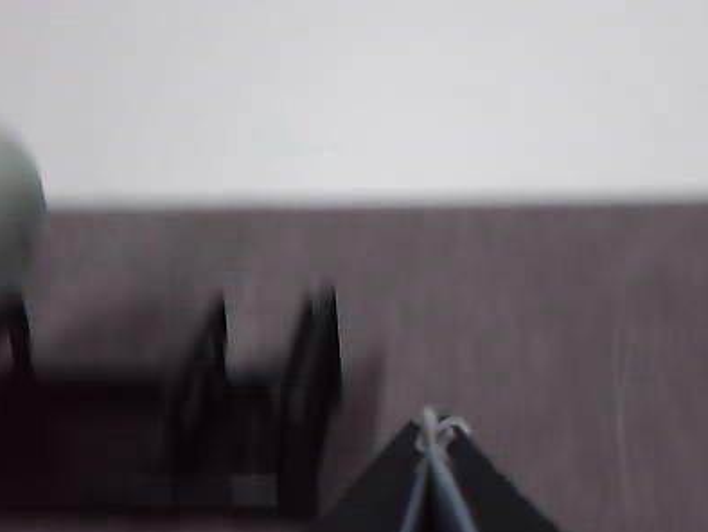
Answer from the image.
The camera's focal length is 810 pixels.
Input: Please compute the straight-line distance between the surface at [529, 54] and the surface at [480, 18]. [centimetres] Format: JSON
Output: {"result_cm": 5.5}
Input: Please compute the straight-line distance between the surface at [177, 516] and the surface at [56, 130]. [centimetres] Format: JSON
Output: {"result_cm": 49.8}
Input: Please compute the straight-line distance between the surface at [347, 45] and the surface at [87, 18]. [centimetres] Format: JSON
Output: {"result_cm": 22.9}
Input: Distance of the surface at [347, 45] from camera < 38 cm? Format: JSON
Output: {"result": false}
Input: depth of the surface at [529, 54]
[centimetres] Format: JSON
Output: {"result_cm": 73.3}
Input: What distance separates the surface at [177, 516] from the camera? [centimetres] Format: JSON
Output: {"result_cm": 41.2}
